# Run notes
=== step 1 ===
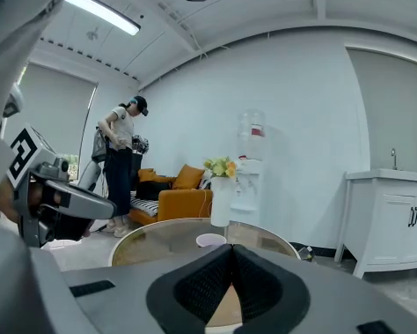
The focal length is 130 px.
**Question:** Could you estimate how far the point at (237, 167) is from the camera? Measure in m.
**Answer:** 1.10 meters

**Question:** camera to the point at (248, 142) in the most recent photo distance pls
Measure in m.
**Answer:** 1.12 meters

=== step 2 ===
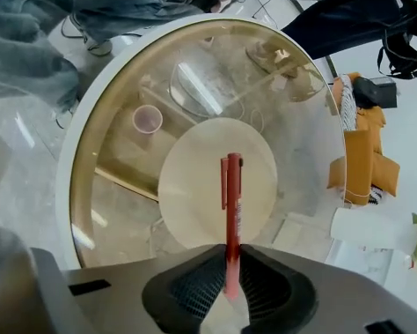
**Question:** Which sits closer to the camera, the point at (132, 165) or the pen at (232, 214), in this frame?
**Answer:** the pen at (232, 214)

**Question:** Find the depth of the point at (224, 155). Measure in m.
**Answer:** 0.40 meters

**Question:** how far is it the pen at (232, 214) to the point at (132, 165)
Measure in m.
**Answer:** 0.37 meters

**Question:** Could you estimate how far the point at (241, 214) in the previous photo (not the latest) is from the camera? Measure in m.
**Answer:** 1.03 meters

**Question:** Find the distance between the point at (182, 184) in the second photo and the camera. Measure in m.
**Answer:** 0.34 meters

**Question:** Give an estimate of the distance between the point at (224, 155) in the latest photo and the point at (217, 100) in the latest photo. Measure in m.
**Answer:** 0.34 meters

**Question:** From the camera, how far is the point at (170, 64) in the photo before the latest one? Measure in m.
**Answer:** 2.38 meters

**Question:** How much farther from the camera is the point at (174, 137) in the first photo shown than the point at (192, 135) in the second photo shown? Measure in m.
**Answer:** 1.78 meters

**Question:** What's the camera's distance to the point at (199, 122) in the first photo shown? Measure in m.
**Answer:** 1.86 meters

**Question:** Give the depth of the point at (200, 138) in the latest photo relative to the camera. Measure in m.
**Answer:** 0.36 meters

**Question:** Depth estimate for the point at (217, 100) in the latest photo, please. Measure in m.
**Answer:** 0.61 meters

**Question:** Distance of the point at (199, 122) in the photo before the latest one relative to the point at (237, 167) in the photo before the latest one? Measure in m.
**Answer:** 1.05 meters

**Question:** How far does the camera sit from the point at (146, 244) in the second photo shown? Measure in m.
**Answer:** 0.47 meters

